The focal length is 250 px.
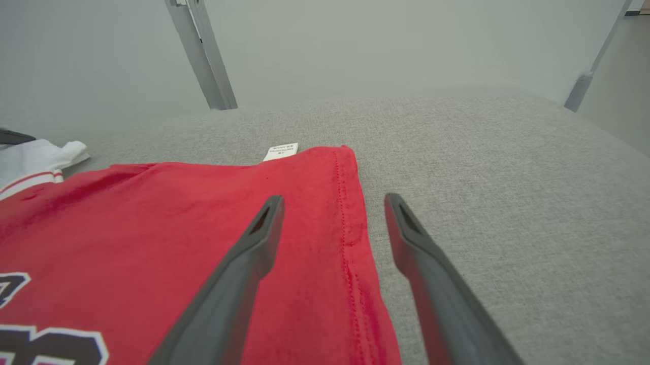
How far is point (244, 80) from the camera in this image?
1.976ft

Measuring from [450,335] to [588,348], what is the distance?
0.113m

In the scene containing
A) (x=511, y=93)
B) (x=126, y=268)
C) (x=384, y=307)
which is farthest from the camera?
(x=511, y=93)

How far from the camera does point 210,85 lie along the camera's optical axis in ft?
2.025

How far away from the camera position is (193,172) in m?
0.200

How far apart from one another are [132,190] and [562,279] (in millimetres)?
285

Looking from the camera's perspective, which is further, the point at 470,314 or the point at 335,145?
the point at 335,145

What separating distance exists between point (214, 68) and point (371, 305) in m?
0.634

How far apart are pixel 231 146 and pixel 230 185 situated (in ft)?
0.238

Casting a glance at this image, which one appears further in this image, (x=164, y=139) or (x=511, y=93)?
(x=511, y=93)

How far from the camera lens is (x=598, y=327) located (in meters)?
0.112

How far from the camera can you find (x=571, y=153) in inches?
8.26

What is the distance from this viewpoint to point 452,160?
20.7 centimetres

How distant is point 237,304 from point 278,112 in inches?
10.82

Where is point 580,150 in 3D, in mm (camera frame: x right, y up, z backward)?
(225, 28, -213)

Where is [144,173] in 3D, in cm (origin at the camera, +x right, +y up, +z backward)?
(-14.3, 0.7, -19.5)

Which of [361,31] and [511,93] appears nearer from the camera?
[511,93]

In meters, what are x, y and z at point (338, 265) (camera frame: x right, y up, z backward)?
(0.007, -0.046, -0.135)

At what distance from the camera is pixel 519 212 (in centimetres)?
16.4

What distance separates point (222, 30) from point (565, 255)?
2.120ft

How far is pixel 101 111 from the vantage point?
25.06 inches

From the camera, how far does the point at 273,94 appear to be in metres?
0.628

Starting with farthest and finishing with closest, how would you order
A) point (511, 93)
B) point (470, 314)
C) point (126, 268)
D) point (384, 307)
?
point (511, 93), point (126, 268), point (384, 307), point (470, 314)
